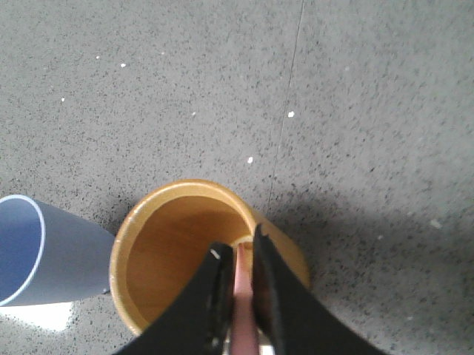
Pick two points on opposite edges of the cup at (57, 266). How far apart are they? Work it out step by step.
Physical size ≈ 7.0 cm
Edges: (57, 208), (57, 302)
Size in pixels = 302 - 208 = 94 px
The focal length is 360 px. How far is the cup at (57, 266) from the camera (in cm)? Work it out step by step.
Depth = focal length × physical size / size in pixels = 360 × 7.0 / 94 = 26.8 cm
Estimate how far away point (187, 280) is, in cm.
24.0
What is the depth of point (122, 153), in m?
0.389
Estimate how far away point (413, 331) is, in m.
0.242
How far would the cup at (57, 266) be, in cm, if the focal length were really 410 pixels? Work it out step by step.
Depth = focal length × physical size / size in pixels = 410 × 7.0 / 94 = 30.5 cm
